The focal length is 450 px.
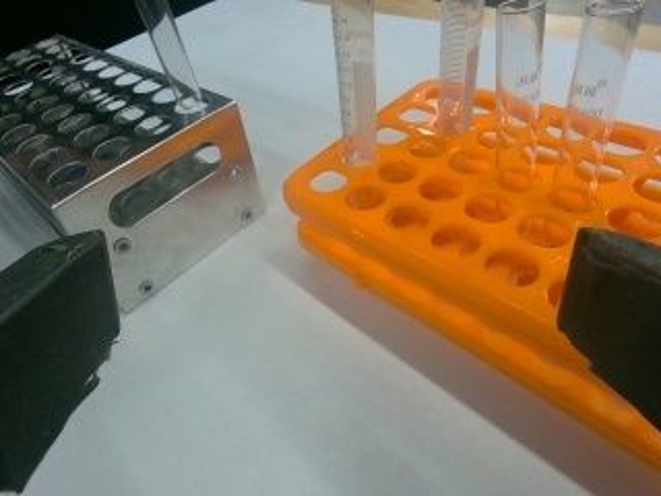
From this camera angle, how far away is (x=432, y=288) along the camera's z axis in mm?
168

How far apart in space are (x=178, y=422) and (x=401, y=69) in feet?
1.068

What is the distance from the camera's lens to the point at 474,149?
0.684 feet

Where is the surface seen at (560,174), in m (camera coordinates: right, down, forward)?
(0.091, -0.029, 0.182)

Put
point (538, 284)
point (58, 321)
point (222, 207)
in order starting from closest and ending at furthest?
1. point (58, 321)
2. point (538, 284)
3. point (222, 207)

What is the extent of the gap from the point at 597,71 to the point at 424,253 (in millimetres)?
79

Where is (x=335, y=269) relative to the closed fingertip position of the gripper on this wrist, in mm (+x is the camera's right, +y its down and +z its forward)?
(0, 3, 120)

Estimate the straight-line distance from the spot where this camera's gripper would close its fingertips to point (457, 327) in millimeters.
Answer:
77

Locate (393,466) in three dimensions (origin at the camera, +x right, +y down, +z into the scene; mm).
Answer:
(23, 78, 162)

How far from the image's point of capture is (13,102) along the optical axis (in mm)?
262

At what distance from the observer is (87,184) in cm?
18.5

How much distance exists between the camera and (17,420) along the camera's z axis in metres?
0.057

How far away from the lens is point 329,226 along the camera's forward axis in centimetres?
19.5

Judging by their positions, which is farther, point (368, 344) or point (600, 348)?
point (368, 344)

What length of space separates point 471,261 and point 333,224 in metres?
0.059

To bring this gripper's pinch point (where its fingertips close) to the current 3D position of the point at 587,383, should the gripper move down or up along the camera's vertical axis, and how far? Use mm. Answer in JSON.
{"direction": "down", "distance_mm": 34}

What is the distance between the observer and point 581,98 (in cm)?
15.4

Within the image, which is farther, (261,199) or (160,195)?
(261,199)

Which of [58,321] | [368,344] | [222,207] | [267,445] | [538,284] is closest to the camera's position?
[58,321]

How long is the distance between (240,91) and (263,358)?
0.902ft

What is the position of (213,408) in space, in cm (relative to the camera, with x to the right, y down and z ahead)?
(-4.9, 6.7, 18.6)

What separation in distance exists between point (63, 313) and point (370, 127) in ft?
0.530

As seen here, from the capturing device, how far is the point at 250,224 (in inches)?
10.48

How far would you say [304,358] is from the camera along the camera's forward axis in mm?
197

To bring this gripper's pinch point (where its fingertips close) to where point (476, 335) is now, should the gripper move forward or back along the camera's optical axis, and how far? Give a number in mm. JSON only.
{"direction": "forward", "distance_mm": 53}

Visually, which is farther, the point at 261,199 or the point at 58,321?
the point at 261,199

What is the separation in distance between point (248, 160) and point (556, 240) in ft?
0.515
